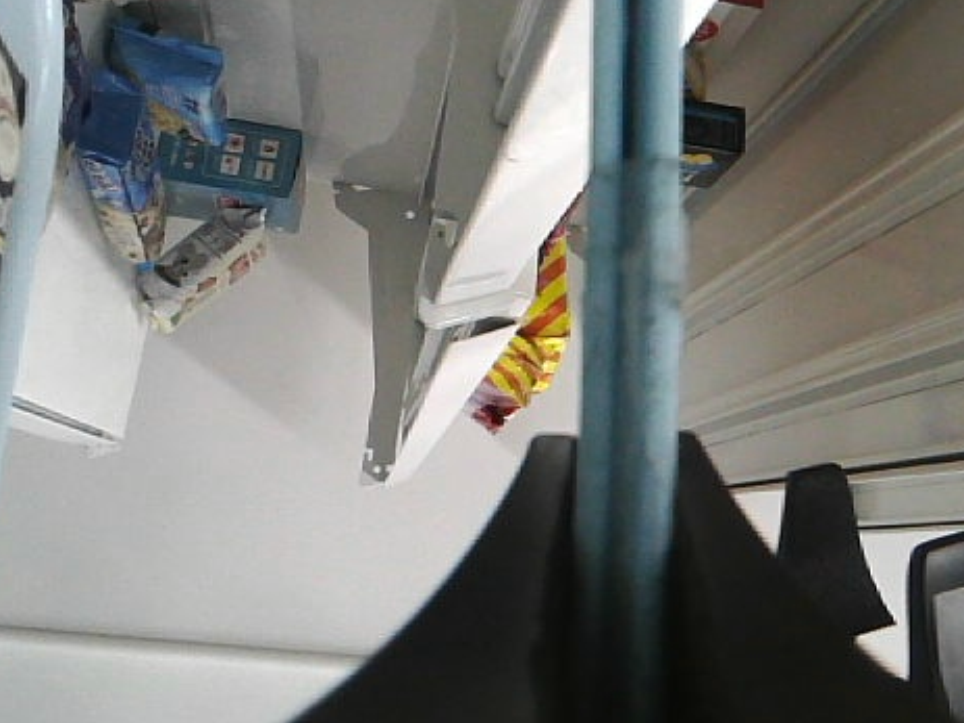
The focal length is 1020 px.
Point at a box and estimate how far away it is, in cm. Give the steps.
Pixel: (255, 171)
Edges: (226, 208), (239, 119)
Size in pixels = sqrt((239 - 226)^2 + (208 - 119)^2) = 90 px
True size: about 10.2 cm
Depth = focal length * true size / size in pixels = 1020 * 10.2 / 90 = 115.6 cm
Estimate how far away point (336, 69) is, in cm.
97.7
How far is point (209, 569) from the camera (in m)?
1.276
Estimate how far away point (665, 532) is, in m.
0.098
